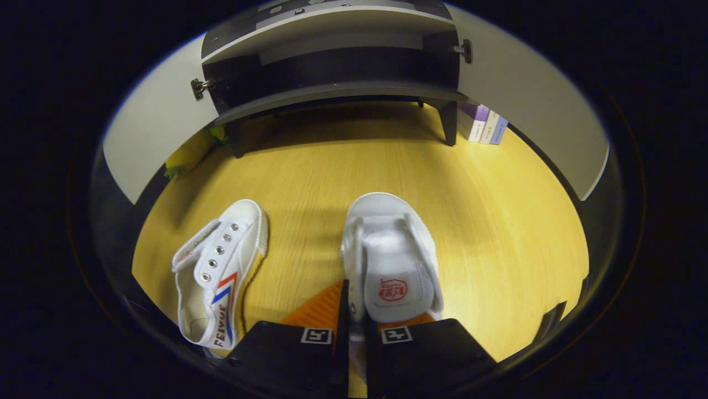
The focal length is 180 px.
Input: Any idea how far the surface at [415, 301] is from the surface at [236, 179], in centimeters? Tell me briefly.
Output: roughly 35.8 centimeters
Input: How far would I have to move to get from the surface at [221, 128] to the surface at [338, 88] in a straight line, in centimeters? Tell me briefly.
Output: About 35.1 centimeters.
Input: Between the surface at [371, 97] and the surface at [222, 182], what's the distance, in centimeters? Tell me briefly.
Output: Approximately 50.2 centimeters.
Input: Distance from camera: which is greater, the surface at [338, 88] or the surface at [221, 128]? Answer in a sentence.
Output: It's the surface at [221, 128].
